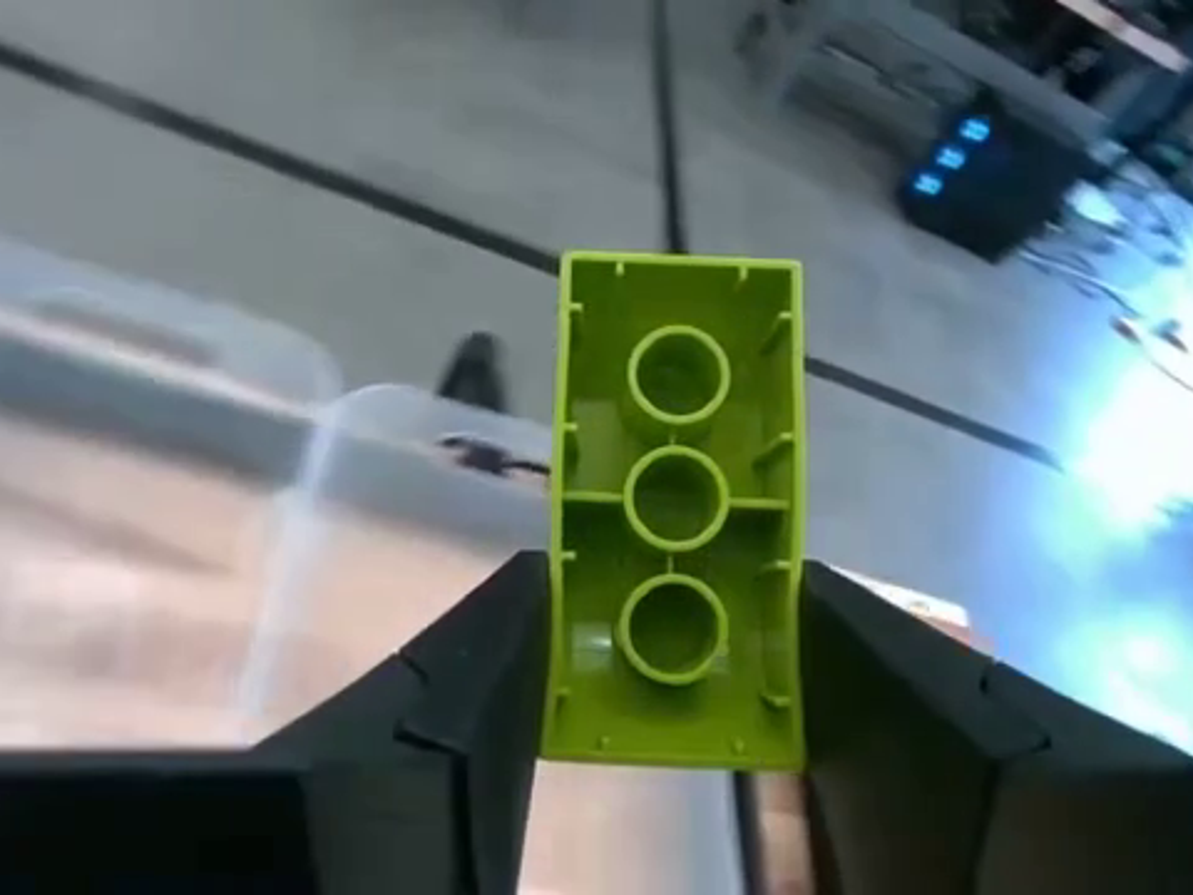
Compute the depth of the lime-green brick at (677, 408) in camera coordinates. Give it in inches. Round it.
Depth: 4in.
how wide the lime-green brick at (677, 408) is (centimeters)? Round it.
I'd put it at 3cm.
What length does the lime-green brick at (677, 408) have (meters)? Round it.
Probably 0.07m.
